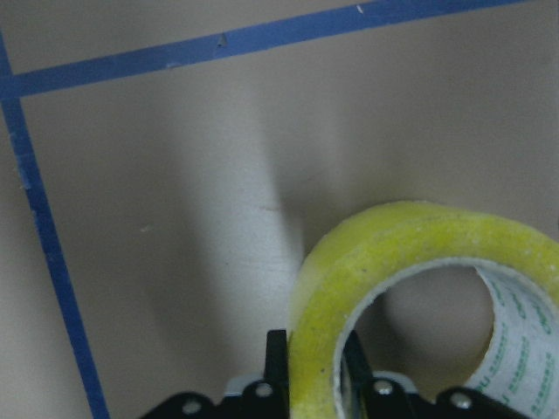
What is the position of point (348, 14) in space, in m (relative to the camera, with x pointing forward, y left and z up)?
(0.160, -0.026, 0.078)

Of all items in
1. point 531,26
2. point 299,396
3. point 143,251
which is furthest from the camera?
point 143,251

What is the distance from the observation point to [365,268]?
0.417 ft

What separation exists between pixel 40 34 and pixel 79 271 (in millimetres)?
109

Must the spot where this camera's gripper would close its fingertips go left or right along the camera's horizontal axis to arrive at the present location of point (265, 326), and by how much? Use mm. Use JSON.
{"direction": "left", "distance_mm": 20}

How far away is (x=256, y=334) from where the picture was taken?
0.197 metres

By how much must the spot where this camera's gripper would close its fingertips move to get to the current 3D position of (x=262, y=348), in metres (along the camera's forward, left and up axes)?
(0.038, 0.021, -0.009)

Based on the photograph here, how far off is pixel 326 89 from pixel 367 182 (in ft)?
0.139

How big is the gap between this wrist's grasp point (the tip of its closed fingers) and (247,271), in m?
0.050

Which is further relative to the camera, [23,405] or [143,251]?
[23,405]

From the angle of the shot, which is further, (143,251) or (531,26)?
(143,251)

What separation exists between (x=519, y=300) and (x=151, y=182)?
15.9 cm

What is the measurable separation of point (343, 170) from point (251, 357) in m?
0.102

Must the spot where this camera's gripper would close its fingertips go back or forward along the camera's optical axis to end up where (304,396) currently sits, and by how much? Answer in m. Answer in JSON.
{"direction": "back", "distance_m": 0.029}

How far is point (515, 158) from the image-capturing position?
166mm

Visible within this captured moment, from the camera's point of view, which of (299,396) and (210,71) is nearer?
(299,396)

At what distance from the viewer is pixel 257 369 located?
20.1cm

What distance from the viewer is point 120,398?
21.4 centimetres

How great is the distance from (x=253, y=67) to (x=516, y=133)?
110 millimetres

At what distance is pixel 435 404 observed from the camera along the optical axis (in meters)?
0.107

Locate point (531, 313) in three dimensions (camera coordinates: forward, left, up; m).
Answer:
(0.150, -0.093, -0.038)

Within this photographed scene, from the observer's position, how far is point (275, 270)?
18.8 cm

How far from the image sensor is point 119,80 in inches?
6.86

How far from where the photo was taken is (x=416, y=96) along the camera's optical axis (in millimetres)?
164

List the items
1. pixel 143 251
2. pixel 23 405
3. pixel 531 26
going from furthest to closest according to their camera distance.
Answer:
pixel 23 405 → pixel 143 251 → pixel 531 26

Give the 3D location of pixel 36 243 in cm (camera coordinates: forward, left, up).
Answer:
(19.7, 11.9, -1.6)

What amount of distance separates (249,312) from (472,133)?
126mm
